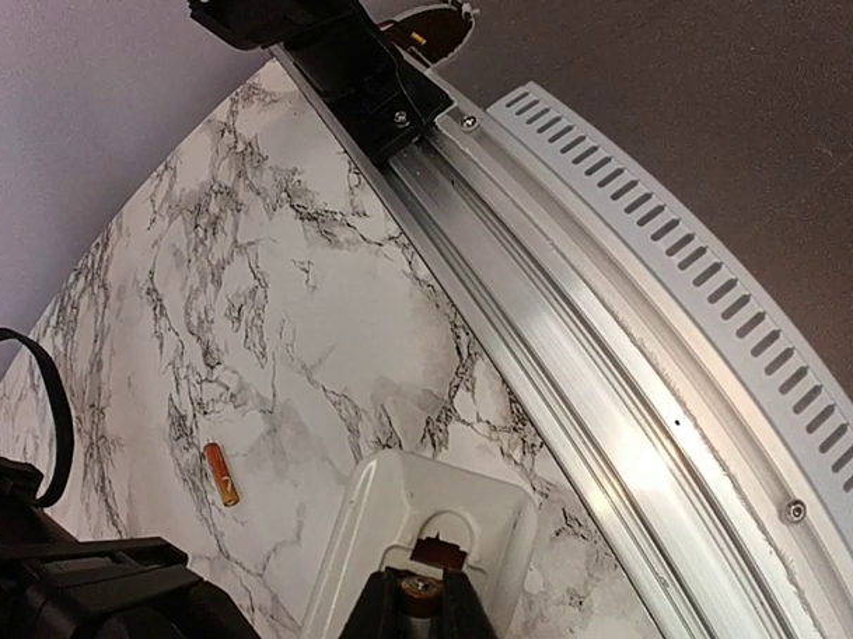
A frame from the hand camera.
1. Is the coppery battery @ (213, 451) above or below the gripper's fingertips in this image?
above
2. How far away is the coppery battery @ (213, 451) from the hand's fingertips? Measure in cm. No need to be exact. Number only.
23
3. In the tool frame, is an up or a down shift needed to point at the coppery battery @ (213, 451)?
down
